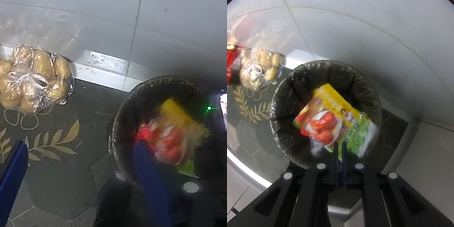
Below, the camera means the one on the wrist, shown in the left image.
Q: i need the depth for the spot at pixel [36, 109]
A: around 70.8 centimeters
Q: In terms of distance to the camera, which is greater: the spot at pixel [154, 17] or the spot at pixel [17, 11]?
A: the spot at pixel [17, 11]
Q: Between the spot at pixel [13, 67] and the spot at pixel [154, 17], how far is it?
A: around 55.4 centimeters
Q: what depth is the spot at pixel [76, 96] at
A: around 76.5 centimeters
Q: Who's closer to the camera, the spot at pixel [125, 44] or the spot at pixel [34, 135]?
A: the spot at pixel [125, 44]
